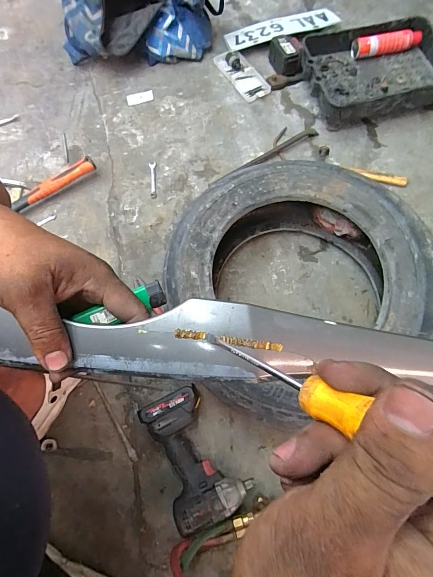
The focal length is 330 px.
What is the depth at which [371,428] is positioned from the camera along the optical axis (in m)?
0.12

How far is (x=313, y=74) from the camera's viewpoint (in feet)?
3.04

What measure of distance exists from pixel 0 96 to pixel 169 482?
1212mm

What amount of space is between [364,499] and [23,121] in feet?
4.06

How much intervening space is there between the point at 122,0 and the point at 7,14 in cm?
52.1

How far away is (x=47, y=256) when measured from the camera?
0.815 ft

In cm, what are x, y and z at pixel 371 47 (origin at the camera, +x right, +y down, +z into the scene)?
(48.1, -75.0, 99.7)

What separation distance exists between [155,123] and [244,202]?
19.85 inches

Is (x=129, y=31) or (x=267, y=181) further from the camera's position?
(x=129, y=31)

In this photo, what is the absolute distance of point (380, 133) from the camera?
3.126ft

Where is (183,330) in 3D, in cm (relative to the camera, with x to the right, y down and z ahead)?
(-2.6, 3.2, 26.0)

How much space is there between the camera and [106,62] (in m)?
1.07

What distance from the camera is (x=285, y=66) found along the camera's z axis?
1026 millimetres

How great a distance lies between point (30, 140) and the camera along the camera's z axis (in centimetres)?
98.0

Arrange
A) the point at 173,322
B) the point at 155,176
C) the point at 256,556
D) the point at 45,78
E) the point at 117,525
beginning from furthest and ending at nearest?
the point at 45,78 → the point at 155,176 → the point at 117,525 → the point at 173,322 → the point at 256,556

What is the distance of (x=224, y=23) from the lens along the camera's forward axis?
3.805 ft

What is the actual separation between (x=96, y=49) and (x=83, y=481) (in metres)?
1.15

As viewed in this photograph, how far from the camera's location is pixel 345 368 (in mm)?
155

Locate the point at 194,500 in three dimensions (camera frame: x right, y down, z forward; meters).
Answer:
(-0.037, 0.365, 0.591)

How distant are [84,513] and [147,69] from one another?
122.8cm

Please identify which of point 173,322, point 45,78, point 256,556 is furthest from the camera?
point 45,78

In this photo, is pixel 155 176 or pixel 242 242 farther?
pixel 155 176

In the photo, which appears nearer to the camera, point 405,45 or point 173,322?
point 173,322
